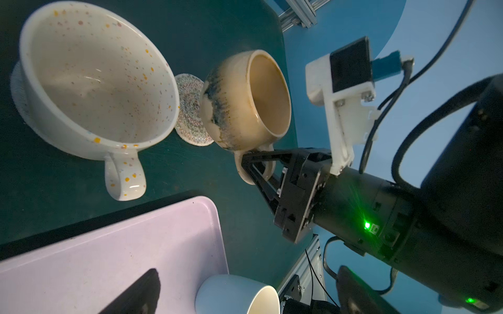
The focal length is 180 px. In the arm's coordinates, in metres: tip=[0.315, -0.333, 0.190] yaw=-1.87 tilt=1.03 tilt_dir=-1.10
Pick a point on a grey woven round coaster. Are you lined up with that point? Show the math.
Grey woven round coaster: pixel (190, 113)
Spot straight below the gripper: (130, 238)
Offset right in the picture ≈ 0.062 m
Offset up in the picture ≈ 0.165 m
Picture right, in the arm's axes = (cos(yaw), sin(yaw)) = (cos(-1.87), sin(-1.87)) = (-0.295, -0.956)
Picture up, in the arm's axes = (-sin(yaw), cos(yaw)) = (0.956, -0.295)
Move = offset right × picture right + offset up × picture up = 0.062 × (-0.295, -0.956) + 0.165 × (0.956, -0.295) = (0.139, -0.108) m
Goal = tip + move = (0.315, -0.333) + (0.139, -0.108) = (0.454, -0.441) m
Length of the move = √(0.139² + (-0.108)²) = 0.176 m
Lined up (within 0.02 m)? 0.176 ≥ 0.02, so no
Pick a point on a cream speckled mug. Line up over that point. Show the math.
Cream speckled mug: pixel (92, 81)
Spot straight below the gripper: (130, 238)
Offset right in the picture ≈ -0.053 m
Offset up in the picture ≈ 0.153 m
Picture right, in the arm's axes = (cos(yaw), sin(yaw)) = (cos(-1.87), sin(-1.87)) = (-0.295, -0.956)
Picture up, in the arm's axes = (-sin(yaw), cos(yaw)) = (0.956, -0.295)
Move = offset right × picture right + offset up × picture up = -0.053 × (-0.295, -0.956) + 0.153 × (0.956, -0.295) = (0.162, 0.006) m
Goal = tip + move = (0.315, -0.333) + (0.162, 0.006) = (0.477, -0.327) m
Length of the move = √(0.162² + 0.006²) = 0.162 m
Lined up before moving (within 0.02 m)? 0.162 ≥ 0.02, so no
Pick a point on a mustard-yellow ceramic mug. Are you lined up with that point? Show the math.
Mustard-yellow ceramic mug: pixel (245, 100)
Spot straight below the gripper: (130, 238)
Offset right in the picture ≈ 0.037 m
Offset up in the picture ≈ 0.123 m
Picture right, in the arm's axes = (cos(yaw), sin(yaw)) = (cos(-1.87), sin(-1.87)) = (-0.295, -0.956)
Picture up, in the arm's axes = (-sin(yaw), cos(yaw)) = (0.956, -0.295)
Move = offset right × picture right + offset up × picture up = 0.037 × (-0.295, -0.956) + 0.123 × (0.956, -0.295) = (0.107, -0.072) m
Goal = tip + move = (0.315, -0.333) + (0.107, -0.072) = (0.422, -0.405) m
Length of the move = √(0.107² + (-0.072)²) = 0.129 m
Lined up (within 0.02 m)? 0.129 ≥ 0.02, so no
